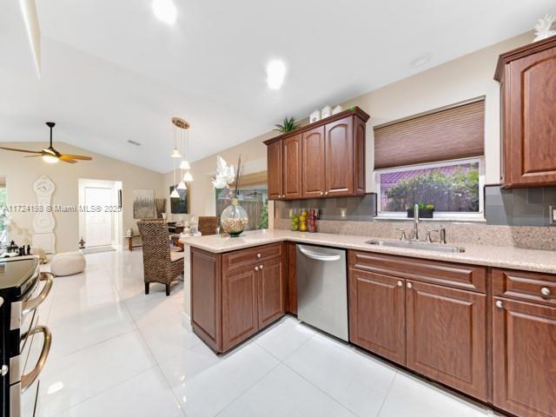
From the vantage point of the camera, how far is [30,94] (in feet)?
10.4

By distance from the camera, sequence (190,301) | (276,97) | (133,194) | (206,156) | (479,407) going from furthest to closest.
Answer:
1. (133,194)
2. (206,156)
3. (276,97)
4. (190,301)
5. (479,407)

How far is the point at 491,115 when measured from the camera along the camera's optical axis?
168 cm

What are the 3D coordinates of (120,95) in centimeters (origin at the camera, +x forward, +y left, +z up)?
(307, 233, 168)

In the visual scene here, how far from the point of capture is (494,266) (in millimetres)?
1167

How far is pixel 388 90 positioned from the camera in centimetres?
219

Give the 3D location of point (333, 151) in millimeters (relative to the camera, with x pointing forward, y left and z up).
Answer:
(2262, -600, 619)

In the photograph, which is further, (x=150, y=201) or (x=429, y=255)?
(x=150, y=201)

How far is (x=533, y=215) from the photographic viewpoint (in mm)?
1528

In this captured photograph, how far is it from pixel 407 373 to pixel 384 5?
8.66ft

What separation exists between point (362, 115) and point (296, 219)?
4.77 ft

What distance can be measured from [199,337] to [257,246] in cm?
104

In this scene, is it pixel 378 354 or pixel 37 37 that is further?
pixel 37 37

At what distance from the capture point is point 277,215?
323 centimetres

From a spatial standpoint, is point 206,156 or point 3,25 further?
point 206,156

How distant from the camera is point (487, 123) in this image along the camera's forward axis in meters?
1.70

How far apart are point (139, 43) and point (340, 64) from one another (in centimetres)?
194

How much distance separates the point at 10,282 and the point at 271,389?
1.48 meters

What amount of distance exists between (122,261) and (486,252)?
254 inches

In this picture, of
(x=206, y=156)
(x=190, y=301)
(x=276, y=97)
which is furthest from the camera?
(x=206, y=156)

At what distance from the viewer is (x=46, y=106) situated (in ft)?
11.8

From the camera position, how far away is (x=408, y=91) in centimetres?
207

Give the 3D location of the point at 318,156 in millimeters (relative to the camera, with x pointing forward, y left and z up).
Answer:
(2389, -464, 594)
